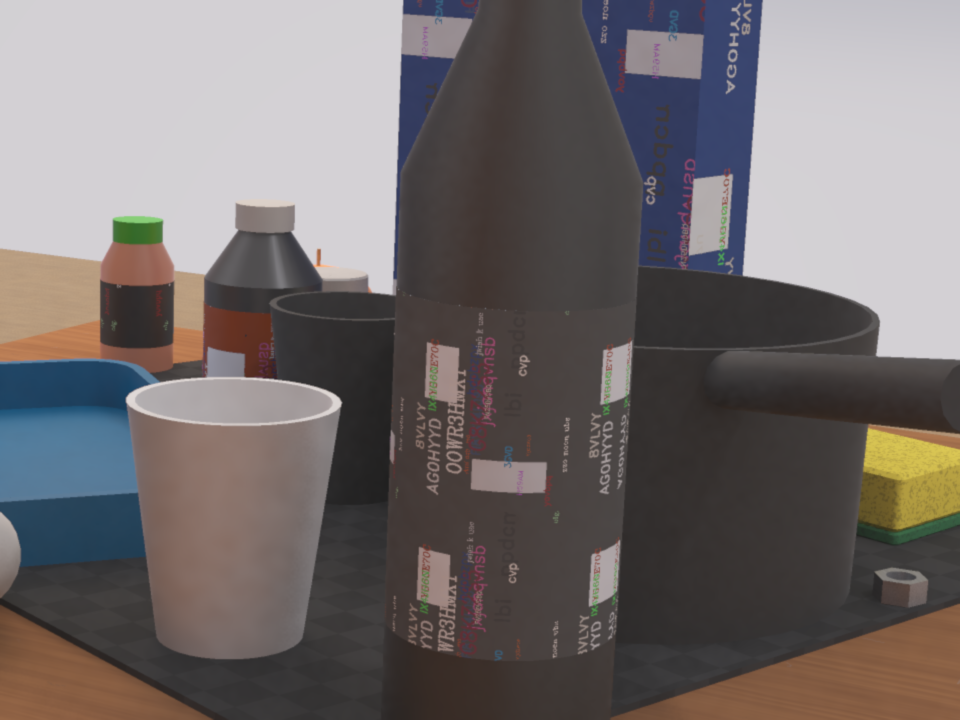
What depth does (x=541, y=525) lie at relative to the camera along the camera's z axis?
23.53 inches

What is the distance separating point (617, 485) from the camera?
61.6 cm

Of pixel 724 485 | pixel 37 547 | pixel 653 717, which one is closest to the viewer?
pixel 653 717

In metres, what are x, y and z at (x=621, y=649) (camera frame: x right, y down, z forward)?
(0.053, 0.109, 0.736)

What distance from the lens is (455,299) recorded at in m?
0.587

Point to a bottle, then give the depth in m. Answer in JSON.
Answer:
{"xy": [137, 295], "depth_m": 1.159}

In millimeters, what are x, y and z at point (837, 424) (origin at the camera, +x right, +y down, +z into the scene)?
(139, 25, 759)

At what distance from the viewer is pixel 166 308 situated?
117.2 centimetres

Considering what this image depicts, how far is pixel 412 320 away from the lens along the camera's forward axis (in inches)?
23.67

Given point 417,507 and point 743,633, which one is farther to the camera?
point 743,633

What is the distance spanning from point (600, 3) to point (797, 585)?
372mm

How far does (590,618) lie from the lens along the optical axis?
615mm

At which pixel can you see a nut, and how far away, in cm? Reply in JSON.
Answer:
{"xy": [900, 587], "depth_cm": 79.9}

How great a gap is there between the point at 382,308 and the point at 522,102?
0.379 metres

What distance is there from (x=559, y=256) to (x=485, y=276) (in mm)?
23

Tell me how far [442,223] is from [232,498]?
155 millimetres

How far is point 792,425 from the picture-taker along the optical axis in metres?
0.741

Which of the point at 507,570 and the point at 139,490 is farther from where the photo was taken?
the point at 139,490

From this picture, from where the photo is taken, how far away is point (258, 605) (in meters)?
0.704
